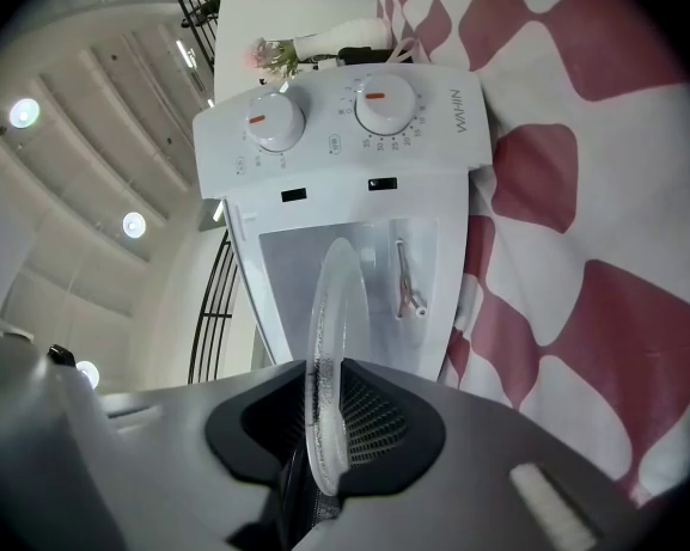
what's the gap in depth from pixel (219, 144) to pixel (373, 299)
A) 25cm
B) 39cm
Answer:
B) 39cm
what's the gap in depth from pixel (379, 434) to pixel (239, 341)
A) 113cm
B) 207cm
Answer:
B) 207cm
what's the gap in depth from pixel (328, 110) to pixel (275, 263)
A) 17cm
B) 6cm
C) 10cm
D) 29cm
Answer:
C) 10cm
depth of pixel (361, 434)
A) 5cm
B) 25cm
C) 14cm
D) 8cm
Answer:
D) 8cm
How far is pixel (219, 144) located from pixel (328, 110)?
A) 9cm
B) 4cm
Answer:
A) 9cm
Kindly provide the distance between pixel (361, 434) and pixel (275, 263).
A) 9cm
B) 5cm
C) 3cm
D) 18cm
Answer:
D) 18cm
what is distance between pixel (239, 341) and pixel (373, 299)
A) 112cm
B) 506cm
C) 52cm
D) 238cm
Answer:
D) 238cm
